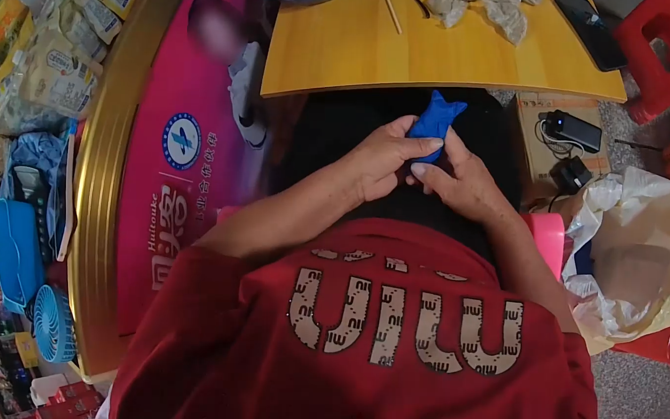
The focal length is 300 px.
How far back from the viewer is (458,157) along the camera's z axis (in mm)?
296

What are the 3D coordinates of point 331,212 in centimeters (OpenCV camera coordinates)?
(-0.3, 0.3, 31.5)

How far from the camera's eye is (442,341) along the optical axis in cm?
17.6

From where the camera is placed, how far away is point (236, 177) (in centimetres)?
59.6

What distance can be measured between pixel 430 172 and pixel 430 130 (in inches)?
1.89

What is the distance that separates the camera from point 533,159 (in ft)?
2.057

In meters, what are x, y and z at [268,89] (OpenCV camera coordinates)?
(-0.109, -0.187, 0.445)

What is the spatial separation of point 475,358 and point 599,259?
2.645 ft

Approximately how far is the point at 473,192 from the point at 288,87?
0.314 meters

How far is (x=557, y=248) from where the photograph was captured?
0.985ft

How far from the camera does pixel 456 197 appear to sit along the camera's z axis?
292 millimetres

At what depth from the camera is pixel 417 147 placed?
0.981 ft

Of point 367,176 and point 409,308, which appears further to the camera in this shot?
point 367,176

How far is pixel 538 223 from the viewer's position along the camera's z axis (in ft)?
1.033

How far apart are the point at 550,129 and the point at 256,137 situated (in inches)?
28.71

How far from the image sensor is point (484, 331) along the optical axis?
175 millimetres

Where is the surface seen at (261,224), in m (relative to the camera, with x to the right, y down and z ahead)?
(-0.074, 0.016, 0.299)

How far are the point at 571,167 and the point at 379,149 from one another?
1.859ft

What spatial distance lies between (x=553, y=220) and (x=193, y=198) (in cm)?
54.7
